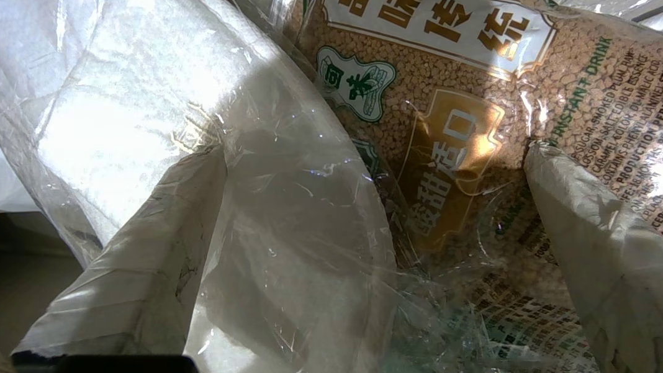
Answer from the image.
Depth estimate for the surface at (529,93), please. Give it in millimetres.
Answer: 125 mm.
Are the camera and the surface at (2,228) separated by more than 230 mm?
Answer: Yep.
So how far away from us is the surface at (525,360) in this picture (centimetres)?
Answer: 14.7 cm.
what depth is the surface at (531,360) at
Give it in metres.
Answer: 0.147 m.
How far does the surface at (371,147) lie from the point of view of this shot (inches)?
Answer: 5.7 in.
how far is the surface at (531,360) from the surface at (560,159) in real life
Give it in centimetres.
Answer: 7.9 cm.
